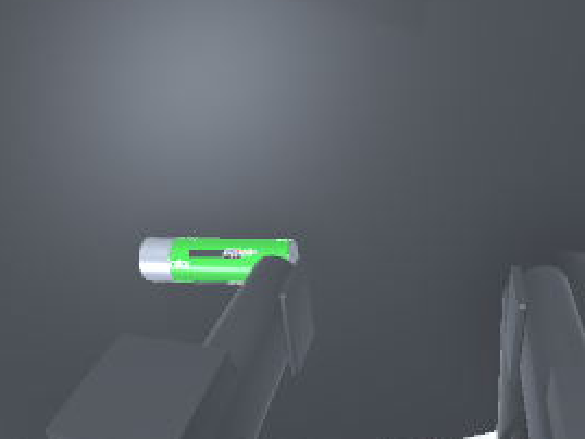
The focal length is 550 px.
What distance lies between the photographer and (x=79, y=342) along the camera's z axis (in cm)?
28.8

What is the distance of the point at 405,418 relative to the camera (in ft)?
0.848

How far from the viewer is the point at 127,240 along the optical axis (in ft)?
0.803

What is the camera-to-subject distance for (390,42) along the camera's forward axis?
0.581 ft

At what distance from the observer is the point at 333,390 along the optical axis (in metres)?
0.258

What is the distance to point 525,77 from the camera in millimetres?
170

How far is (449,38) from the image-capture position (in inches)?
6.74

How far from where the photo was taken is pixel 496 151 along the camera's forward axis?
0.185m

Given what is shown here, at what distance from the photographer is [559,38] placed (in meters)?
0.161
